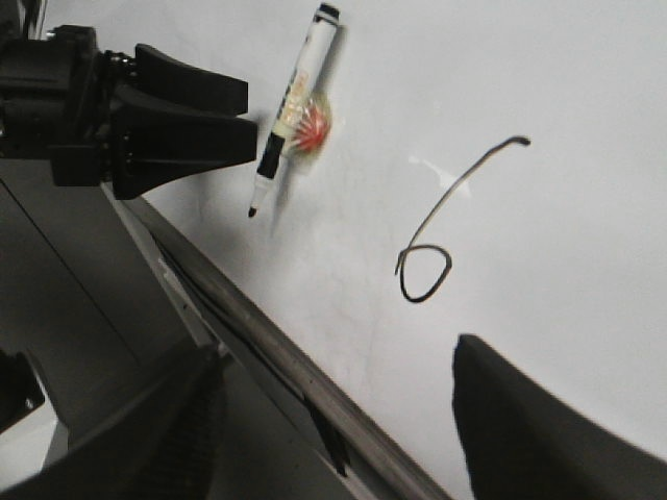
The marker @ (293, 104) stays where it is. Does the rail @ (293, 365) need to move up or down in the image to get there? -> up
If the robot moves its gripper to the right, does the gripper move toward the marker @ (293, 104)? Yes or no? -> no
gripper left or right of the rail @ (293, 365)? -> right
